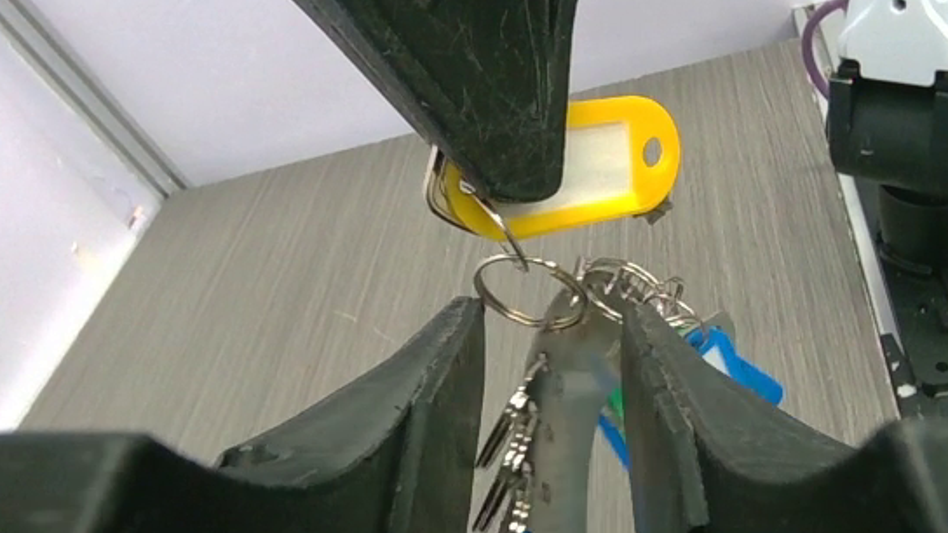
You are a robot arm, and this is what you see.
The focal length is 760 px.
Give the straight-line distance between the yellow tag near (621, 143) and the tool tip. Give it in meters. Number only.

0.040

